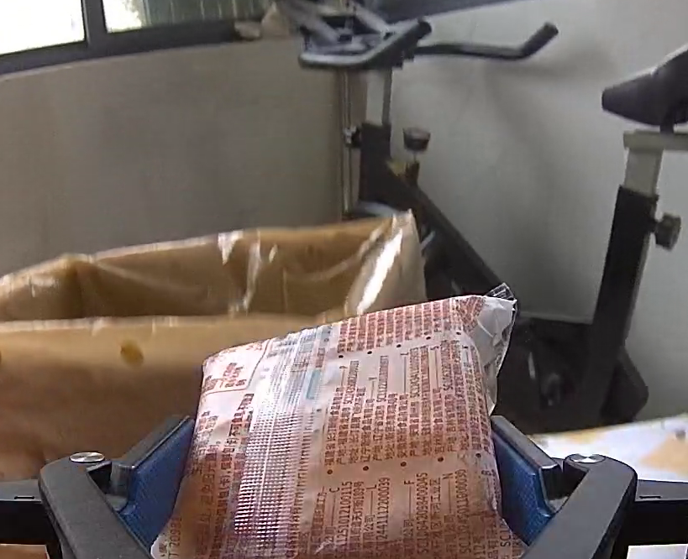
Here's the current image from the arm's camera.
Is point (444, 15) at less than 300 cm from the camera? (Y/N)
Y

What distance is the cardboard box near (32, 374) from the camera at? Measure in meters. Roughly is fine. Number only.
0.28

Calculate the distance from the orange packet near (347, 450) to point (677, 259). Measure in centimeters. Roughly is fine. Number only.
120

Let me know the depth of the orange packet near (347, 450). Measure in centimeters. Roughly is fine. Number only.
12

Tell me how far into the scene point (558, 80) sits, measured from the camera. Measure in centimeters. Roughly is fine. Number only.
123

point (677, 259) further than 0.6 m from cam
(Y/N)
Y

